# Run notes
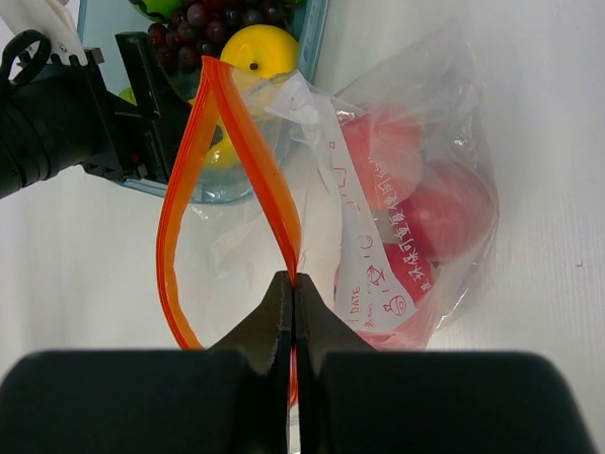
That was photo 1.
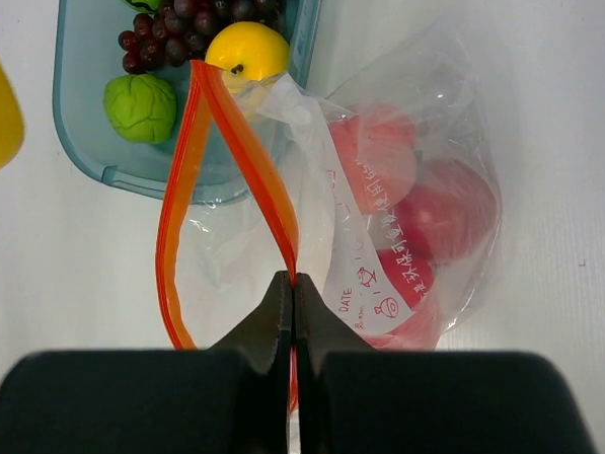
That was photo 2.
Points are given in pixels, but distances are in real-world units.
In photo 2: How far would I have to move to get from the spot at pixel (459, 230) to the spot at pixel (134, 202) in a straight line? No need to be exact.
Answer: 14 inches.
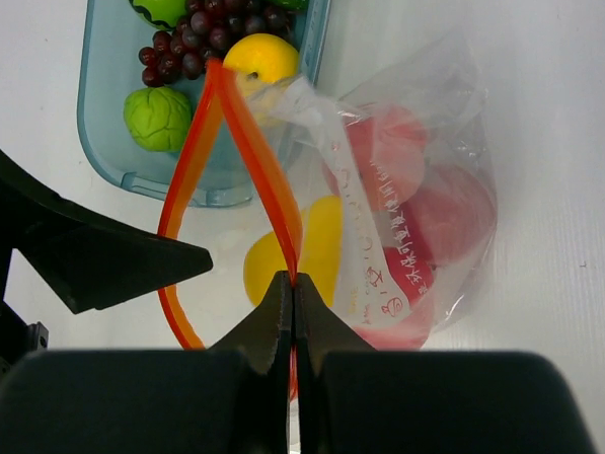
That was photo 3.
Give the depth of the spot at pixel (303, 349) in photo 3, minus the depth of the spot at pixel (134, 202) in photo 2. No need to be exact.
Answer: -15 inches.
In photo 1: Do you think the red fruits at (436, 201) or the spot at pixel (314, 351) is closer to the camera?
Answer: The spot at pixel (314, 351).
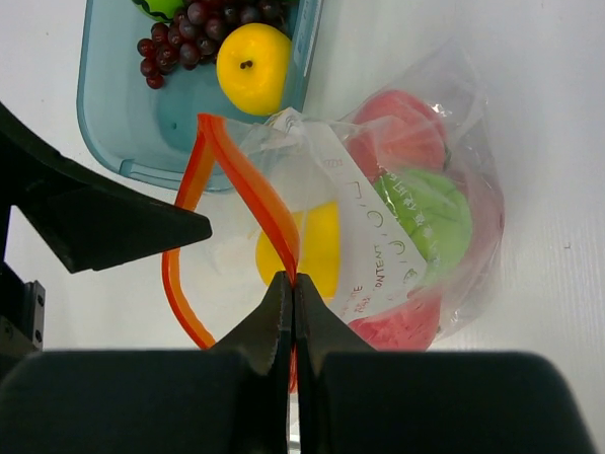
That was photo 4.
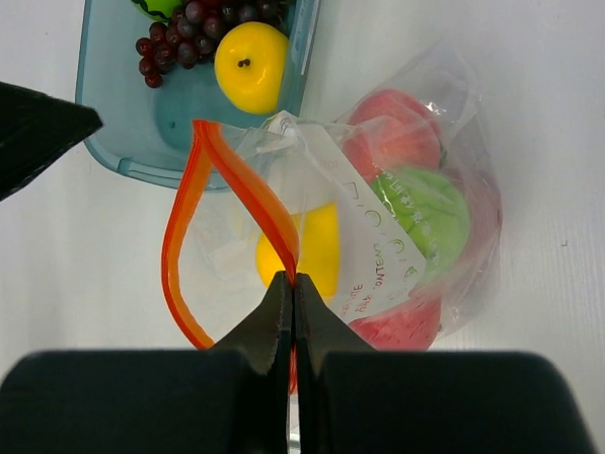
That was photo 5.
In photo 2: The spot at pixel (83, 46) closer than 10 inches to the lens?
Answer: No.
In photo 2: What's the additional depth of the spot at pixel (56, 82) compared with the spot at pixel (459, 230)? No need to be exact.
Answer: 4 inches.
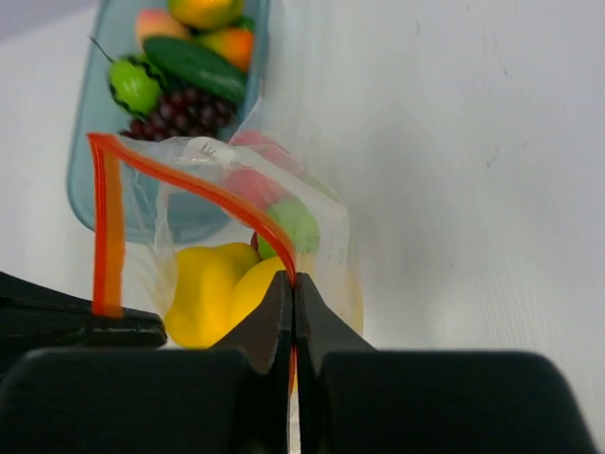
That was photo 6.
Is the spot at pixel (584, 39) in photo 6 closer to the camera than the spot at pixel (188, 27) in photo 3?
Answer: No.
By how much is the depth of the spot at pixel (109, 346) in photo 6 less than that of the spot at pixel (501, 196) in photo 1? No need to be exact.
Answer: 6 inches.
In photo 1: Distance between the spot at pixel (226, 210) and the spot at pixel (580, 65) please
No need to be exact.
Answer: 13 inches.
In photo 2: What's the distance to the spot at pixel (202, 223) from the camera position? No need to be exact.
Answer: 16 inches.
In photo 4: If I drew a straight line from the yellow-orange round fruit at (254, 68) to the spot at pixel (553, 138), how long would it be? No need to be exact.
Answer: 10 inches.
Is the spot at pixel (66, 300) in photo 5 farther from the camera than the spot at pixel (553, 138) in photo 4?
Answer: Yes.
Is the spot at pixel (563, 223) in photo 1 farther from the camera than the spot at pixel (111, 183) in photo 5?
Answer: No.
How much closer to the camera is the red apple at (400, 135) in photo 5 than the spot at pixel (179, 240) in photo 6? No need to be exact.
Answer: 8 inches.
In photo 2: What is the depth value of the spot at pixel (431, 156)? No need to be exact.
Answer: 12 inches.
